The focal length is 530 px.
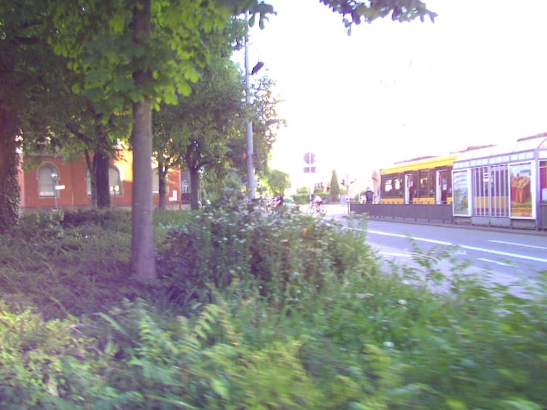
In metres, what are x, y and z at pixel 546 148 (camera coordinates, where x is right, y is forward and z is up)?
(8.53, 18.11, 1.71)

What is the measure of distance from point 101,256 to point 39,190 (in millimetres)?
36397

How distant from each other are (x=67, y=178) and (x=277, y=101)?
19.7 m

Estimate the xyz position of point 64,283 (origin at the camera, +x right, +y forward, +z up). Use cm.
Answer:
(-252, 611, -92)

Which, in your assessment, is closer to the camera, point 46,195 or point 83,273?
point 83,273

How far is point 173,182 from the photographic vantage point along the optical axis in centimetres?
4910

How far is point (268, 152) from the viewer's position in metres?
32.3

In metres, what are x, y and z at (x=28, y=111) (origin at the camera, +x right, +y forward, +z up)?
(-5.95, 12.26, 2.21)

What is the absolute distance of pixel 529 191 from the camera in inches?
726

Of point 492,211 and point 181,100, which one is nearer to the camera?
point 181,100

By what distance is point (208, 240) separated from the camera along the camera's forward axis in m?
5.65

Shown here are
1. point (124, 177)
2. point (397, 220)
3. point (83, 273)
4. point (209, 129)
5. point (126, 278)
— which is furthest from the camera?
point (124, 177)

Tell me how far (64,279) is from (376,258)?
408 cm

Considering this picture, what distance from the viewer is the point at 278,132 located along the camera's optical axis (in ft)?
110

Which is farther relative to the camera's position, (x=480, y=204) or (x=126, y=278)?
(x=480, y=204)

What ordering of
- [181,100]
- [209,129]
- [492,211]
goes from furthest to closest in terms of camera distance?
1. [492,211]
2. [209,129]
3. [181,100]

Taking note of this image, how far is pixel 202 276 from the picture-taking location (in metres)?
5.88

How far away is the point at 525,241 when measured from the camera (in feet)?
49.4

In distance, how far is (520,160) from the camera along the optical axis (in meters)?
18.7

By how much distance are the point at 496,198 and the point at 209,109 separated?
37.2 feet

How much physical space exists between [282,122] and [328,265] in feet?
91.6

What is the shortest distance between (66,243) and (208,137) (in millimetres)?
7624

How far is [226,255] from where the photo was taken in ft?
18.9
